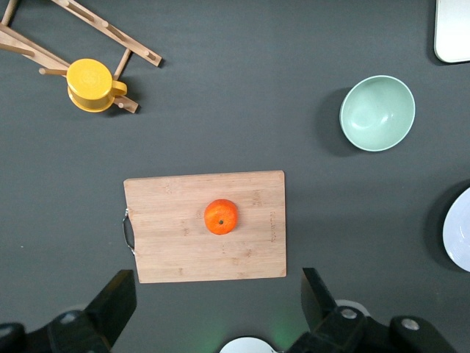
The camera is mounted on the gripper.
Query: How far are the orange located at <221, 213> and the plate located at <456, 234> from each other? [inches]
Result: 19.9
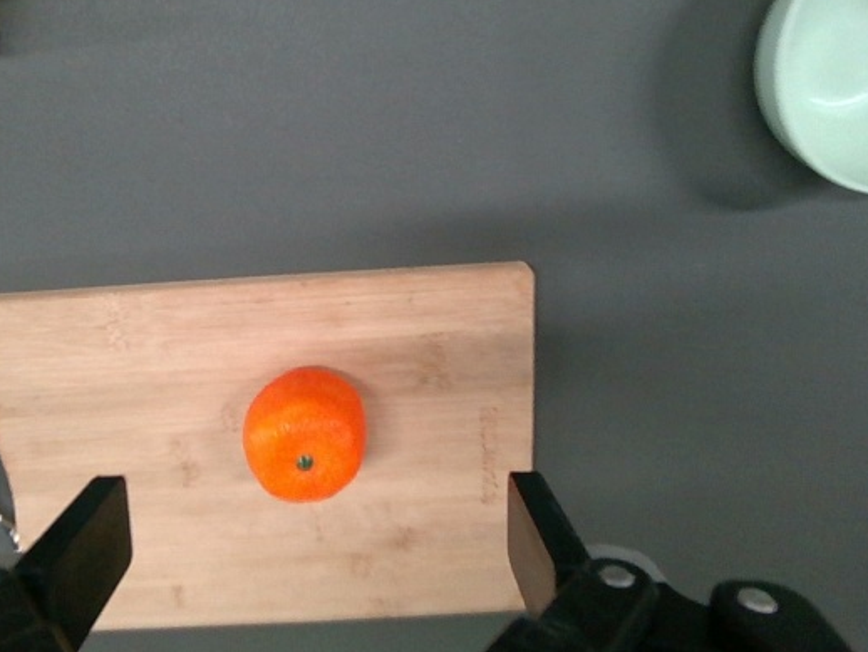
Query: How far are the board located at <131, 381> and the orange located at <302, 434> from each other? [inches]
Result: 4.7
